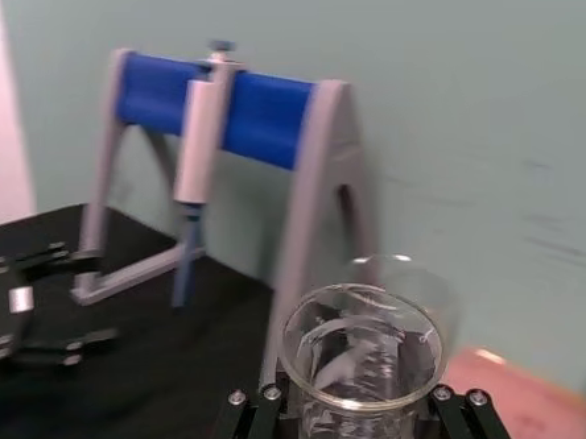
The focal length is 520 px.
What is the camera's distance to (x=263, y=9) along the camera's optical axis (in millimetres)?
515

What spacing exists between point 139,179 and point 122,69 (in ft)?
0.878

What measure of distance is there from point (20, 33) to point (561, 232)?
916 millimetres

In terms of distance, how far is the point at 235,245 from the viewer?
665 millimetres

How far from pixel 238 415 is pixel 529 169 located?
0.322 m

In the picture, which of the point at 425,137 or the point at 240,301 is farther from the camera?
the point at 240,301

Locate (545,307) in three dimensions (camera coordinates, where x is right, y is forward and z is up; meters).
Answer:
(0.202, 0.405, -0.071)

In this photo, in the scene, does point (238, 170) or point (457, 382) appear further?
point (238, 170)

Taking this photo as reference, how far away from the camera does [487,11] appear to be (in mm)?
365

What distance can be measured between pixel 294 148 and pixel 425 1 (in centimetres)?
15.6

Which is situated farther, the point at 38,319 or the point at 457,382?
the point at 38,319

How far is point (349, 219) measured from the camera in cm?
44.8

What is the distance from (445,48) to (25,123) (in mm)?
871

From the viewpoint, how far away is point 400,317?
16.2 cm

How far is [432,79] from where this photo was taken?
1.352ft

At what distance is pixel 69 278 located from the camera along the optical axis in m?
0.645

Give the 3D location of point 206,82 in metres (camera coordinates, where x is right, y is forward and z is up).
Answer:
(-0.069, 0.419, 0.111)

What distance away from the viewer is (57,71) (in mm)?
853

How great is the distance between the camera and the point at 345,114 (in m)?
0.382

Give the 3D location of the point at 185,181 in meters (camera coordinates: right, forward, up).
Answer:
(-0.089, 0.439, 0.032)

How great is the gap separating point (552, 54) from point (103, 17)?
59.8cm
